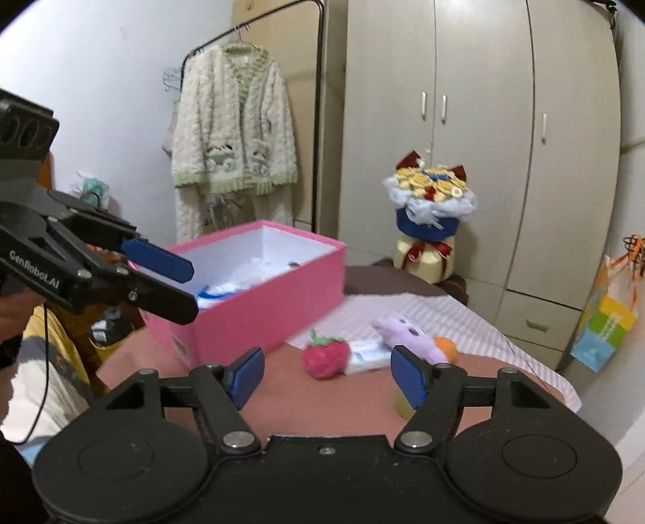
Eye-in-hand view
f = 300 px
- Along the viewing direction, how far away is the point at (446,122)?
- 87.5 cm.
- Do you think the point at (562,202) or the point at (394,385) is closer to the camera?
- The point at (394,385).
- In three-dimensional space, how far apart are the point at (562,202) and the point at (125,168)?
- 197.6 cm.
- distance from camera to the point at (125,168)?
- 125.9 cm.
- What is the Euclidean distance between the point at (156,300) and the point at (507,196)?
- 106.0 cm.
